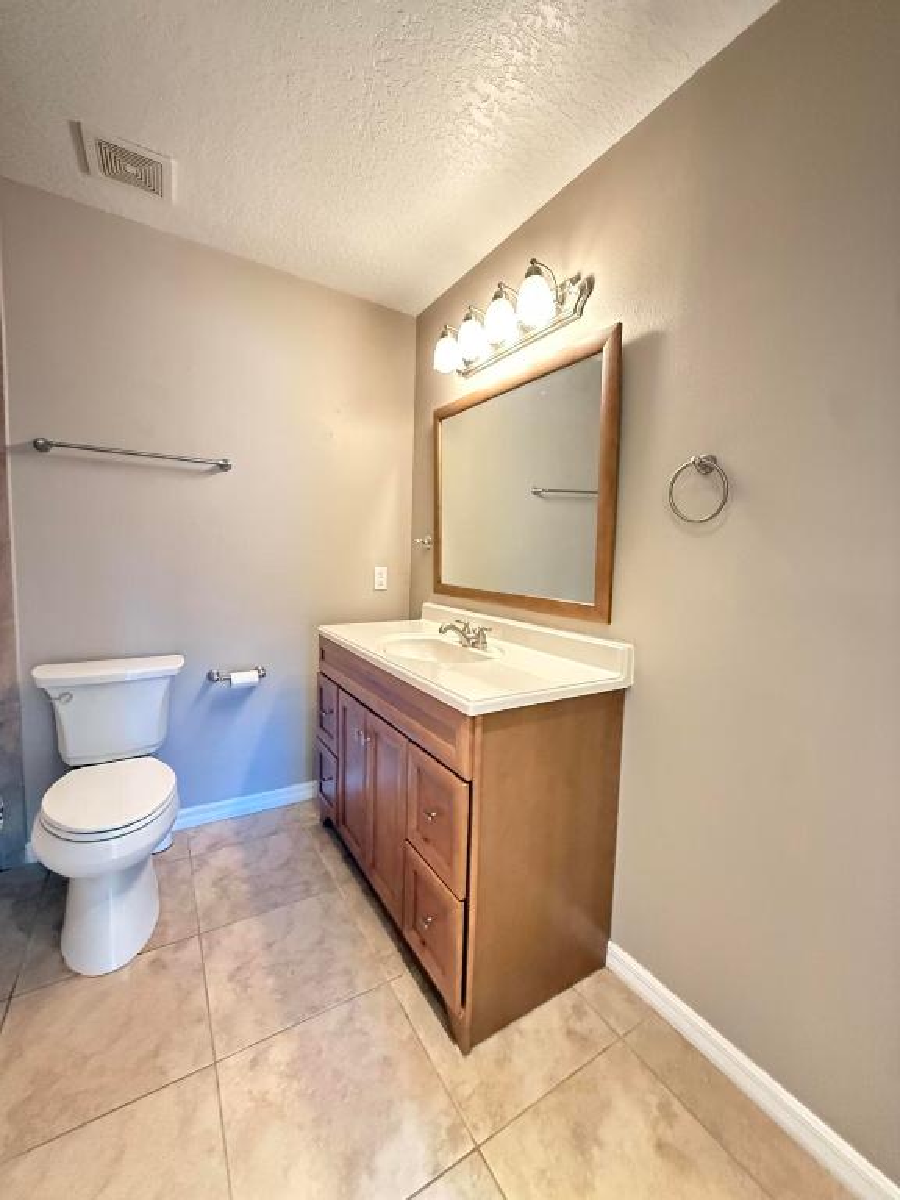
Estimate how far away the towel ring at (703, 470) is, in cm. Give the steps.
Edges: (698, 455), (698, 525)
True size ≈ 17.4 cm
Size in pixels = 525 - 455 = 70 px
Focal length ≈ 490 px
Distance = focal length · true size / size in pixels = 490 · 17.4 / 70 = 121.8 cm
